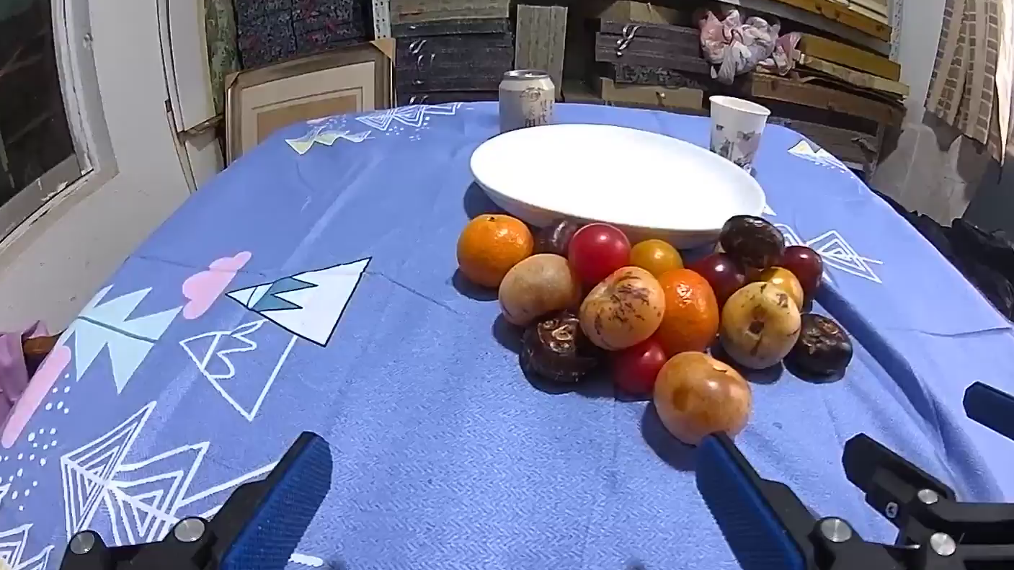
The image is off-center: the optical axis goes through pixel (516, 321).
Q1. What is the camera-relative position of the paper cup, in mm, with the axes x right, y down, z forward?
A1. (246, -212, 407)

